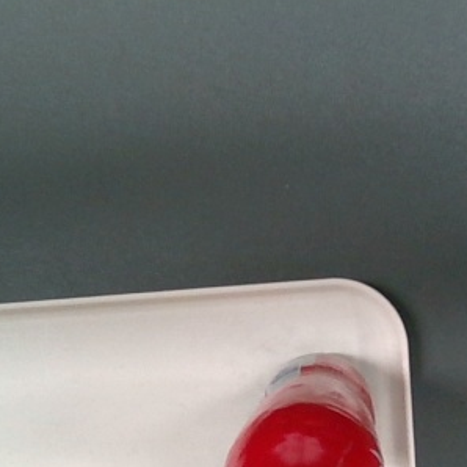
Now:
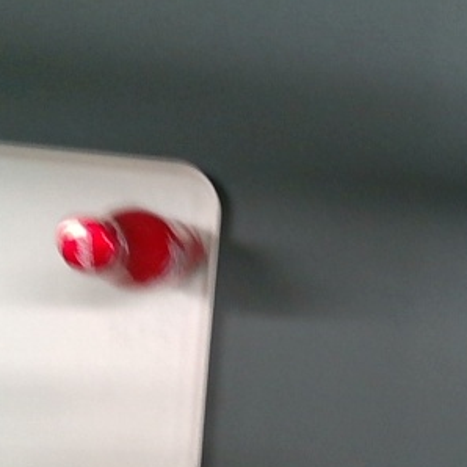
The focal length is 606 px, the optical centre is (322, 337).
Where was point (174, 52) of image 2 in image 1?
[310, 116]
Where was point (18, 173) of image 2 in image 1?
[101, 344]
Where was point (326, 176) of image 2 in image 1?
out of view
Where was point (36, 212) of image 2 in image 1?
[138, 398]
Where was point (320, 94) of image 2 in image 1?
out of view
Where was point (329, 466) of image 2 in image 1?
out of view
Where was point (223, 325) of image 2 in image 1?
out of view
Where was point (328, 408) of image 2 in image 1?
out of view
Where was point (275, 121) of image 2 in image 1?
out of view
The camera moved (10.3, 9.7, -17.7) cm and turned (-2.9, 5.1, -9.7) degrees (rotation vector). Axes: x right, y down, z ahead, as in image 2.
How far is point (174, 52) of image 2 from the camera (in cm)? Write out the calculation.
Same point in image 1: (310, 116)
Lens distortion: small
Corrected for the turn = (310, 116) rotated by (2.9, -5.1, 9.7) degrees = (296, 77)
Parallax in x = 296 - 174 = 122 px
Pixels from centre = 296 - 322 = -26 px
Depth = (focal length · move right - pixels from centre · move ahead) / parallax = (606 · 10.3 - (-26) · (-17.7)) / 122 = (6241.8 - 460.2) / 122 = 5781.6 / 122 = 47.4 cm
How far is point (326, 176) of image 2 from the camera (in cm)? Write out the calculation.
Same point in image 1: out of view, so can't triangulate
Depth by eye ≈ 48.3 cm
